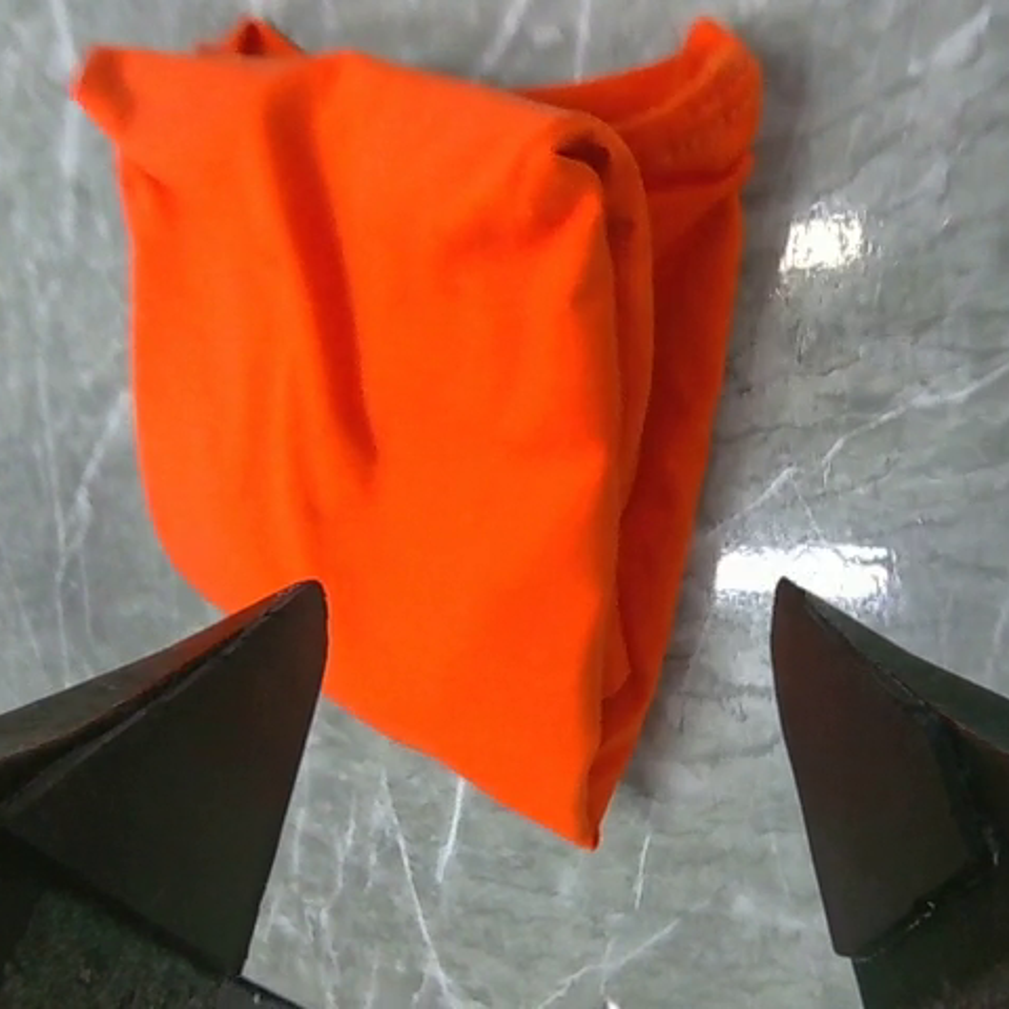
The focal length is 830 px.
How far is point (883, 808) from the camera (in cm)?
9.3
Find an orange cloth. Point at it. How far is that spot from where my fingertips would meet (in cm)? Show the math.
Where the fingertips would meet: pixel (544, 602), depth ≈ 14.9 cm
Orange cloth: pixel (415, 398), depth ≈ 23.6 cm
Forward = object depth - fingertip depth = 23.6 - 14.9 = 8.7 cm
Right of the fingertips ≈ -4.0 cm
Down from the fingertips ≈ -4.7 cm
Total distance = sqrt(forward^2 + right^2 + down^2) = sqrt(8.7^2 + (-4.0)^2 + (-4.7)^2) = 10.7 cm
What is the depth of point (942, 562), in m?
0.196
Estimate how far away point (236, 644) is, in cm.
11.1
